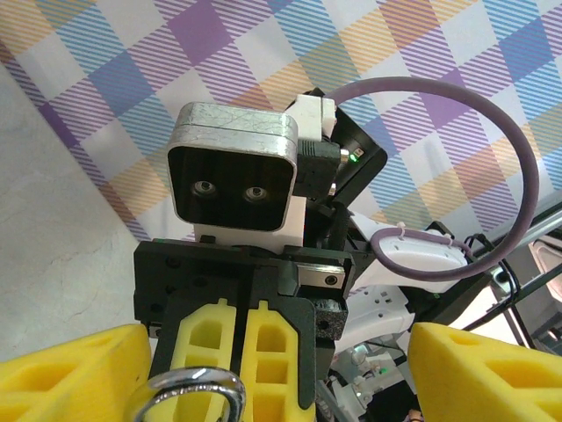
Taking the surface at (197, 231) as the closer one, how much farther is the surface at (373, 319), in mm? -> 266 mm
How far is the surface at (334, 80) located from the surface at (373, 319), in mm? -> 457 mm
Next, the distance between the surface at (72, 280) and the surface at (197, 231). (in mm) -> 339 mm
What's the camera's distance to the surface at (334, 80), in mm? -> 667 mm
Which has the larger distance to the camera, the surface at (72, 280) or the surface at (303, 192)? -> the surface at (72, 280)
At what distance from the camera does the surface at (330, 345) appear, in mm? -> 171 mm
